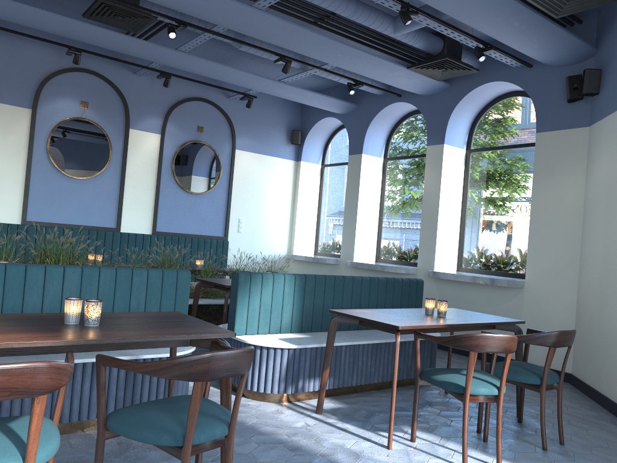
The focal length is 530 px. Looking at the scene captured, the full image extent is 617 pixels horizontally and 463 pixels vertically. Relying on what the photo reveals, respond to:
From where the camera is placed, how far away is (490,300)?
6.37 metres

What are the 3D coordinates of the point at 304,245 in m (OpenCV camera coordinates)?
(-0.07, 0.25, 9.76)

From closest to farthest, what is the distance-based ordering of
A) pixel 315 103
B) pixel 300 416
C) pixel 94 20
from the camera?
pixel 300 416 < pixel 94 20 < pixel 315 103

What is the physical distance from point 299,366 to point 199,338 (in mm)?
1719

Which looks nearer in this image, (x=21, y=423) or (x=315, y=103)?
(x=21, y=423)

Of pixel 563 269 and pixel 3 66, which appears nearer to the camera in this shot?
pixel 563 269

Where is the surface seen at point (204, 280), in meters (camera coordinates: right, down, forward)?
(-1.06, 0.50, 5.47)

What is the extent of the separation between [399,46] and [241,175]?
349 centimetres

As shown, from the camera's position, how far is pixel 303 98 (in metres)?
8.08

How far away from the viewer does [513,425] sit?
13.0 ft

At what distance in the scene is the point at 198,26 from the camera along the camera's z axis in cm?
583

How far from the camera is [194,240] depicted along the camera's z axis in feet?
27.8

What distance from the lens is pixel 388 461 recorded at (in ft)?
10.2

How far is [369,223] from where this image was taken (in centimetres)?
851

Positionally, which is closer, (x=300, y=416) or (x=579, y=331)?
(x=300, y=416)

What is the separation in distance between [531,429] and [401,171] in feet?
16.5

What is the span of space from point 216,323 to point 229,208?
3173 millimetres

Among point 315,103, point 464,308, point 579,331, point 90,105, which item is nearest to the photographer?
point 579,331

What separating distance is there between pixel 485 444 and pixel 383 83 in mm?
5681

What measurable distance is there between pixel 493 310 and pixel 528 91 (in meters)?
2.58

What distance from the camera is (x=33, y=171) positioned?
23.4ft

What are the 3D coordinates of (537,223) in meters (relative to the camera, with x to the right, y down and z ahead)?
(2.56, -0.08, 5.97)

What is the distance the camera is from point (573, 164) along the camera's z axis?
569cm
